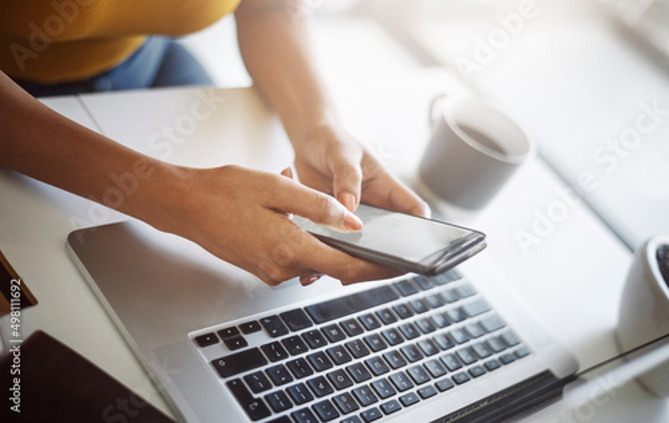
I want to know how far the keyboard key located at (351, 304) is from the camera. (Unit: inches) Digits only.
28.1
Work out whether pixel (352, 52) or the smartphone is the more distant one.
pixel (352, 52)
Tell me if the white coffee mug located at (471, 151) is nearer to the camera than 70 inches. True or false?
True
camera to pixel (664, 75) distance pls
(Unit: inches) Digits only.
38.7
Compute the depth of pixel (67, 12) in camera coordinates. (Unit: inches) Digits only.
28.0
What's the depth of pixel (158, 348) in this frame in inches? Digits only.
24.6
Give the 3D distance separating the white coffee mug located at (471, 151) and the smartphone located at (402, 240). (Unit: inches) Digits only.
7.8
